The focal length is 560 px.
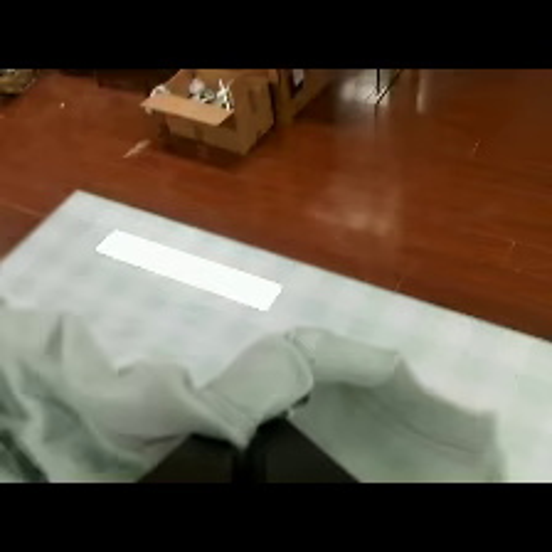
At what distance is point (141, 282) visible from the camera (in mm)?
920

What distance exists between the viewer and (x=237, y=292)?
878mm

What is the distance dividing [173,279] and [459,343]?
440 millimetres

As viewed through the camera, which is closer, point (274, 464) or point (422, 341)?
point (274, 464)

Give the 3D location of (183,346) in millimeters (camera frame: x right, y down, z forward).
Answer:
(-82, 58, 826)

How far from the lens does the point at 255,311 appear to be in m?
0.846

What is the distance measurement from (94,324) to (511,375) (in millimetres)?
595

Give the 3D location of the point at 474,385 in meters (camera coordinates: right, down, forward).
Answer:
(0.297, 0.100, 0.717)

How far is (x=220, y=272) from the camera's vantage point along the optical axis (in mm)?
910

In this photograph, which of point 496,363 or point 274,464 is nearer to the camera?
point 274,464

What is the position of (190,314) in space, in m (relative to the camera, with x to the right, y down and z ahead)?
(-0.074, 0.011, 0.862)

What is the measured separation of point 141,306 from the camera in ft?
2.904

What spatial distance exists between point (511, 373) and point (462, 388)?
6.6 centimetres

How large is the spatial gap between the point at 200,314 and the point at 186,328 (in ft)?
0.111

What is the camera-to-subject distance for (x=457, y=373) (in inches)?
28.75

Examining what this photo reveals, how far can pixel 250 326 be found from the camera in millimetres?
829

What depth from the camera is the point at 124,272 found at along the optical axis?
94.0 centimetres

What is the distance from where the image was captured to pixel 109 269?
37.36 inches

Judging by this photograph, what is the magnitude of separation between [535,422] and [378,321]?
231mm

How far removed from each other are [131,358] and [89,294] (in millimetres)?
160
